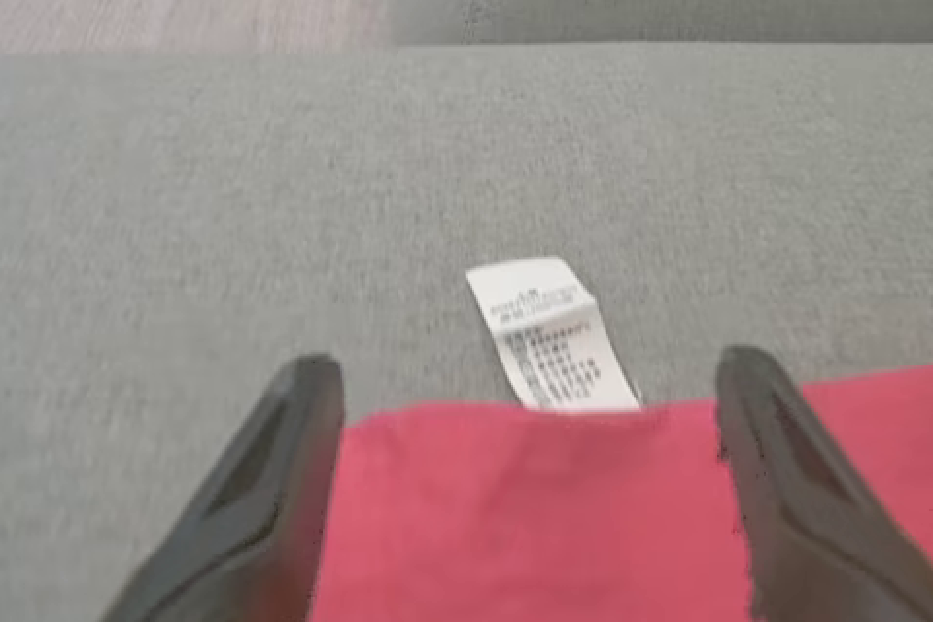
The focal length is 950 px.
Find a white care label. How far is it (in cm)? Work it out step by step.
Position in the image: (535, 302)
Endpoints: (501, 362), (601, 318)
Span in pixels = √((601 - 501)² + (362 - 318)²) = 109 px
Real span ≈ 2.7 cm
Depth = focal length × real span / span in pixels = 950 × 2.7 / 109 = 23.5 cm
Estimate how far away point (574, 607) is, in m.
0.182
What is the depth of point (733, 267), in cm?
24.6
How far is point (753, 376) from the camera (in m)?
0.099
